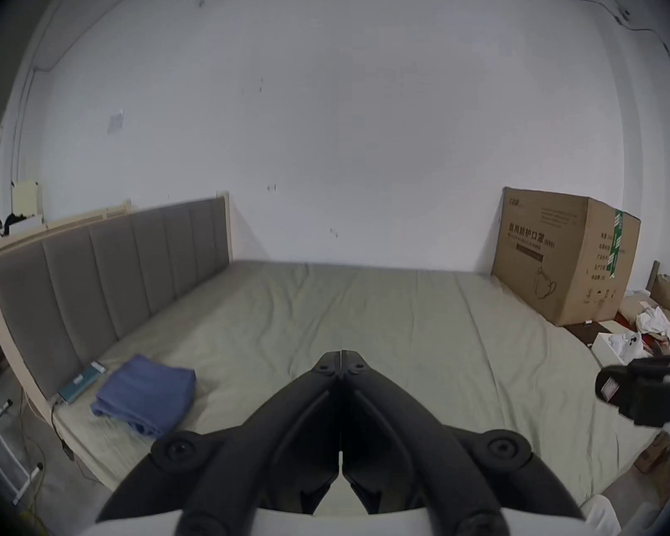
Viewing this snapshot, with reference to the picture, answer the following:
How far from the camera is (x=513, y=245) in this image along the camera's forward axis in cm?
97.3

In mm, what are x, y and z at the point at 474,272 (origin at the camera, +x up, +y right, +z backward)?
(-32, 787, -1187)

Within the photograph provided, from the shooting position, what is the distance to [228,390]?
43.3 cm

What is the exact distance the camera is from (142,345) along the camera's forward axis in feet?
1.67

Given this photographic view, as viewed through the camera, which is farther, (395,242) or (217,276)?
(395,242)

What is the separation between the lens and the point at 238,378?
47.0 centimetres

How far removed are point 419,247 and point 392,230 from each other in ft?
0.57

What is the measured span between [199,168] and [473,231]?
1573 mm

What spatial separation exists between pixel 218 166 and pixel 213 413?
119.6 cm

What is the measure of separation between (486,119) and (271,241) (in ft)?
4.40

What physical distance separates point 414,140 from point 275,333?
104.7 cm

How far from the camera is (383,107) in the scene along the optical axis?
95.8 centimetres

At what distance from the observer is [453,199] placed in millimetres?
1082

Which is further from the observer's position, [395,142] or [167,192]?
[167,192]

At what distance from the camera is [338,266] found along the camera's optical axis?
120.0 cm

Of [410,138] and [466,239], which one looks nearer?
[410,138]

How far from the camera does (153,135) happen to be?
1055 mm

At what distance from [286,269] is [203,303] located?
46.6 cm

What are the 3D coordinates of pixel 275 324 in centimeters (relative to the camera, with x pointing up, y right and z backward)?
(-17.1, -18.1, -69.0)

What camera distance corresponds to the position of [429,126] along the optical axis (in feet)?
3.17

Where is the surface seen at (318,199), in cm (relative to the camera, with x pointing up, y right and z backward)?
(34.1, -8.4, -114.7)
